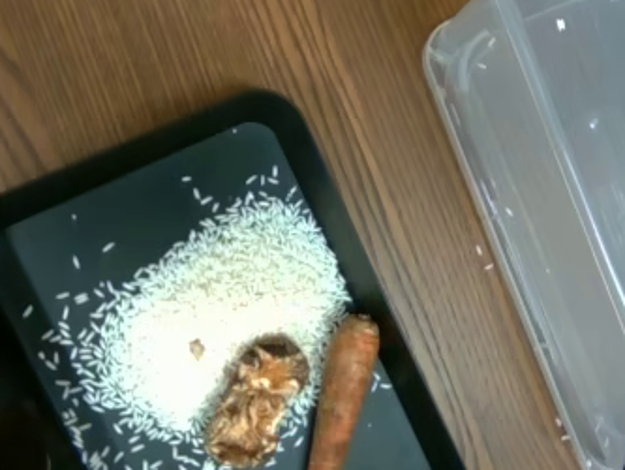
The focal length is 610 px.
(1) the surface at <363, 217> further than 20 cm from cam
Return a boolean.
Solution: True
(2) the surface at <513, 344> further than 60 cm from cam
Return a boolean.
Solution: False
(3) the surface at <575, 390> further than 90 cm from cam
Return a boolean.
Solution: False
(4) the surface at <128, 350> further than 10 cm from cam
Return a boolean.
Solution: True
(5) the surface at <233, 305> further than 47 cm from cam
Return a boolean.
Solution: False
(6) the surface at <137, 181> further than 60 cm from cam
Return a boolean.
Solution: False
